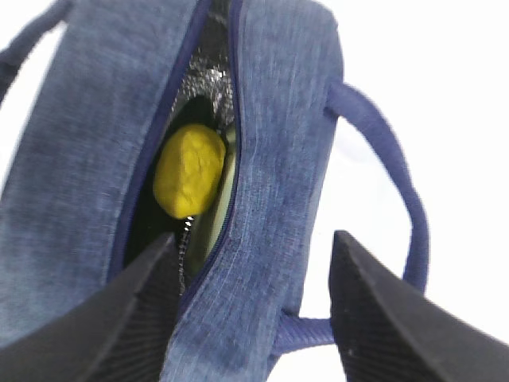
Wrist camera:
Do we move right or left to line up with the bag at x=94, y=309?
Answer: Left.
depth from camera for the bag at x=94, y=309
Measure in millimetres.
Answer: 79 mm.
